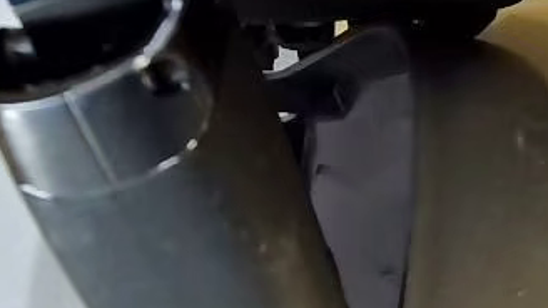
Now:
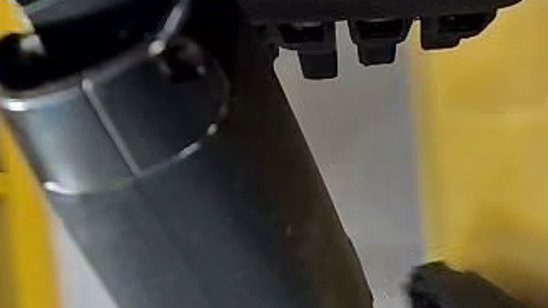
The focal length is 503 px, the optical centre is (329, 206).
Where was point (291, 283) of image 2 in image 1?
on the gripper
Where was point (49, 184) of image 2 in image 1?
on the gripper
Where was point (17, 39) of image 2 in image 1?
on the gripper
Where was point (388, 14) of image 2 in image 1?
on the gripper
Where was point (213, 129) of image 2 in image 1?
on the gripper
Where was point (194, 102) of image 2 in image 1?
on the gripper
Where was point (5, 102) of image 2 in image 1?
on the gripper
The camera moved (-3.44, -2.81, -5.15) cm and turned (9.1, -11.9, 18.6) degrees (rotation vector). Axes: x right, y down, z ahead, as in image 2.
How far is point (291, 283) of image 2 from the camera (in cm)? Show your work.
Match in image 1: it moves with the camera, so can't triangulate
Depth by eye: about 6.9 cm
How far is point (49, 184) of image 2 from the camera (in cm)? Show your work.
Match in image 1: it moves with the camera, so can't triangulate
Depth by eye: about 5.6 cm
